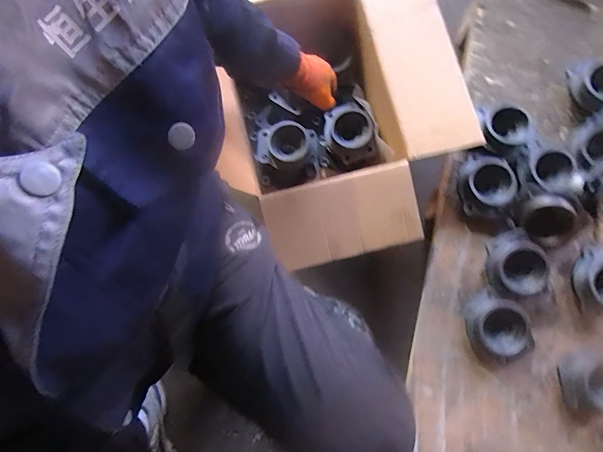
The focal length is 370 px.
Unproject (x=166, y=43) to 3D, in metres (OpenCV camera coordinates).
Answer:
(-0.073, -0.099, 0.202)

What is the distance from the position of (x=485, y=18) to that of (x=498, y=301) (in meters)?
0.610

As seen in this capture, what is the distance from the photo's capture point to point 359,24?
75.9cm

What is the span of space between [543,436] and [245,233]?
0.647 meters

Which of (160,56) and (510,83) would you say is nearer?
(160,56)

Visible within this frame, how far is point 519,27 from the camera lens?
2.679 feet

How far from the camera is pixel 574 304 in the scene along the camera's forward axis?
68.7 cm

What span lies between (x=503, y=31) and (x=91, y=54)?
901 millimetres

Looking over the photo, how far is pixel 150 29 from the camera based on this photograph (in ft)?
0.637

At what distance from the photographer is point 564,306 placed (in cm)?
69.3

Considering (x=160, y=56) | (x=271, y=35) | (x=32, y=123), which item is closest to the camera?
(x=32, y=123)

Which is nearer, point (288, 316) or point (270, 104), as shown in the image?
point (288, 316)

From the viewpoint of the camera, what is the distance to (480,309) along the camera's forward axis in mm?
674

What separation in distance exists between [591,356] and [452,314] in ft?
0.790

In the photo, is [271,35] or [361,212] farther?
[361,212]

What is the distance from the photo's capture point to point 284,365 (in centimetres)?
34.7

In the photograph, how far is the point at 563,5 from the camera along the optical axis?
0.831m

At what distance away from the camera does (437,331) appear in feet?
2.315

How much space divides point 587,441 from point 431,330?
12.78 inches

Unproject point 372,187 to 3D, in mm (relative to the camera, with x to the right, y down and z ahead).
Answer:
(125, -67, 653)

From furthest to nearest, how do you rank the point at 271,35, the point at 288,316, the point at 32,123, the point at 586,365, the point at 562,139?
the point at 562,139
the point at 586,365
the point at 271,35
the point at 288,316
the point at 32,123

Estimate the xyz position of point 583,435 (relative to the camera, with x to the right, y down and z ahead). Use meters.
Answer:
(0.505, 0.375, 0.669)

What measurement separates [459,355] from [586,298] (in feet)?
0.821
